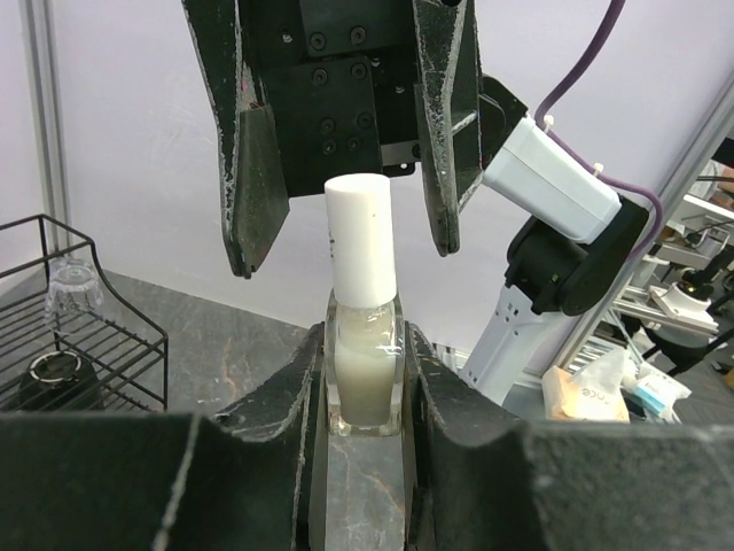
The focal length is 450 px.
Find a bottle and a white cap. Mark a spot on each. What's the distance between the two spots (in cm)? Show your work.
Bottle: at (365, 326), depth ~ 11.3 cm
White cap: at (358, 198), depth ~ 9.9 cm
Offset across the image ~ 3.0 cm
Depth offset = 11.3 - 9.9 = 1.4 cm
Straight-line distance = sqrt(offset across the image**2 + depth offset**2) = sqrt(3.0**2 + 1.4**2) = 3.3 cm
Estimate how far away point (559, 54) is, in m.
0.653
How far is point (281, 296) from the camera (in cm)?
89.3
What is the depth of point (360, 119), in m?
0.173
